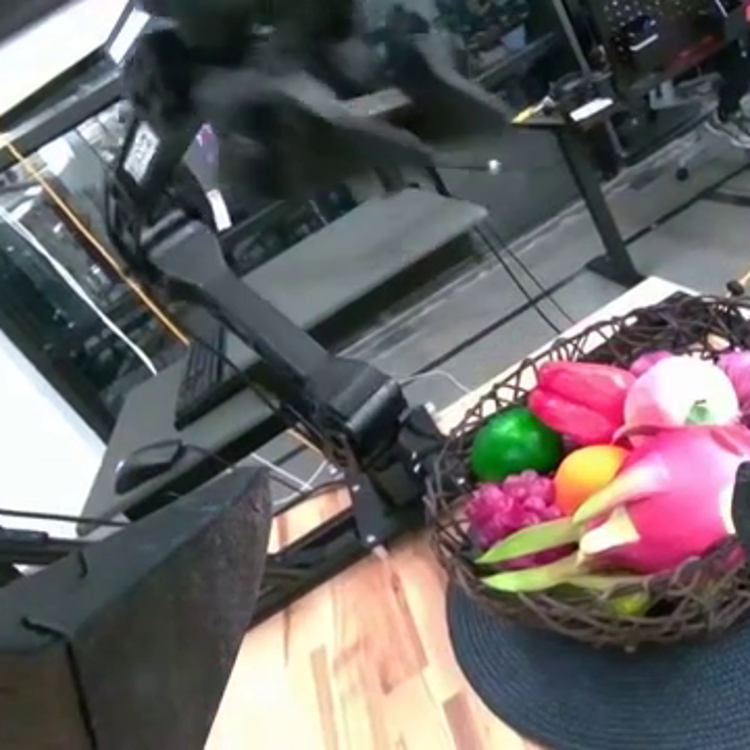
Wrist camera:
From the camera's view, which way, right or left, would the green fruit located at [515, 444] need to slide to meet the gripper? left
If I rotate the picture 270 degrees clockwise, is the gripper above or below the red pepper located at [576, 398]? below
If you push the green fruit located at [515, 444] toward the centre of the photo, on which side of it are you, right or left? right
